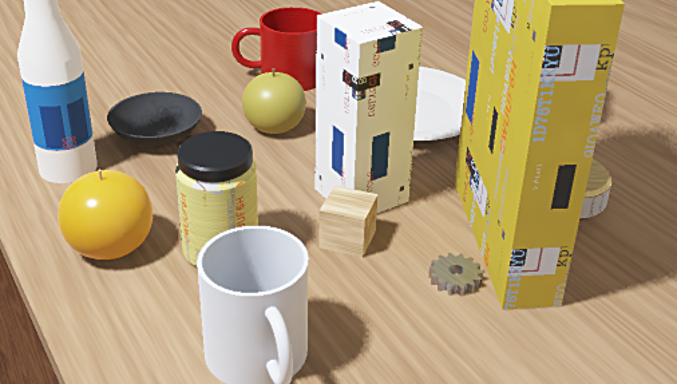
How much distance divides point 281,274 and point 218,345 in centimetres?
8.2

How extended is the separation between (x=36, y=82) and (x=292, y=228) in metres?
0.288

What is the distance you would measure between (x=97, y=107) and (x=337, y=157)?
1.174 feet

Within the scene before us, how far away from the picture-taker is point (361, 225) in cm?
81.0

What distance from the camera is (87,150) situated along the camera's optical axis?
919 millimetres

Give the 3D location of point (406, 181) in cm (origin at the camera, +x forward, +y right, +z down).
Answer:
(88.9, 6.9, -1.1)

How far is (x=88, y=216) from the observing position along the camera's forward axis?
77.1 cm

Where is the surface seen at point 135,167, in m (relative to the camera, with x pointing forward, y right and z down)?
(0.949, -0.220, -0.026)

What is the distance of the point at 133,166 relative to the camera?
3.119 ft

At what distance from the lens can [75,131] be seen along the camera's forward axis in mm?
895

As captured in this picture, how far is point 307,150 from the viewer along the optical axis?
986mm

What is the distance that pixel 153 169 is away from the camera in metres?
0.947

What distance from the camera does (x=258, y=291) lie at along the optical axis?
29.28 inches

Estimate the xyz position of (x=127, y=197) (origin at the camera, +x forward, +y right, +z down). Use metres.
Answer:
(0.785, -0.189, 0.005)

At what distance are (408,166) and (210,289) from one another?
299 millimetres

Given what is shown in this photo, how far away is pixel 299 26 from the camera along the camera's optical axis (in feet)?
3.725
